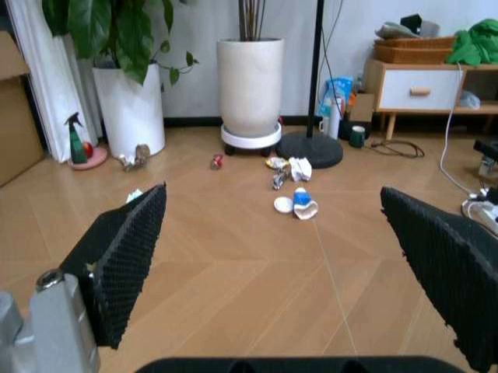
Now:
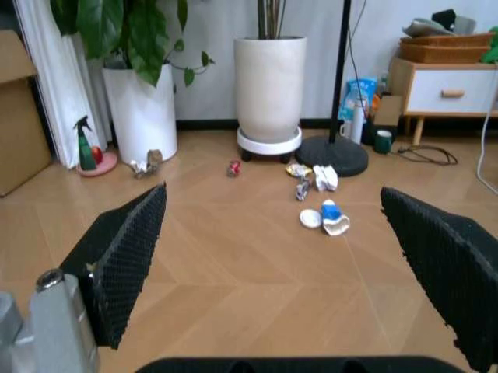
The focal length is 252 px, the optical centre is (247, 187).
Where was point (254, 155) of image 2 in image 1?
[236, 149]
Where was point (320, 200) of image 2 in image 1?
[294, 188]
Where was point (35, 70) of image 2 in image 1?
[28, 69]
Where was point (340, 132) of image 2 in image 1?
[319, 128]
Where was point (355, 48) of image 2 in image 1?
[331, 49]
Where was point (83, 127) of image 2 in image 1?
[74, 123]
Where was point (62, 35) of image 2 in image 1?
[53, 36]
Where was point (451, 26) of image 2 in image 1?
[418, 30]
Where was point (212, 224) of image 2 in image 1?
[193, 210]
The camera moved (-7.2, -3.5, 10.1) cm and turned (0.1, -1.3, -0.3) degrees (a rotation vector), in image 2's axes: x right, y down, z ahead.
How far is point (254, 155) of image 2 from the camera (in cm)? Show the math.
Match in image 1: (236, 149)
Lens distortion: small, but non-square pixels can throw off triangulation
Depth by eye ≈ 158.5 cm
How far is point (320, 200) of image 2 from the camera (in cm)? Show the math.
Match in image 1: (294, 188)
Lens distortion: small
With the camera's turn undone = (294, 188) rotated by (-0.1, 1.3, 0.3) degrees = (300, 189)
Disparity in x = 300 - 320 = -20 px
Pixels from centre = 300 - 247 = 53 px
Depth = (focal length * move right - pixels from centre * move ahead) / disparity = (252 * (-7.2) - 53 * 10.1) / (-20) = (-1814.4 - 535.3) / (-20) = -2349.7 / (-20) = 117.5 cm
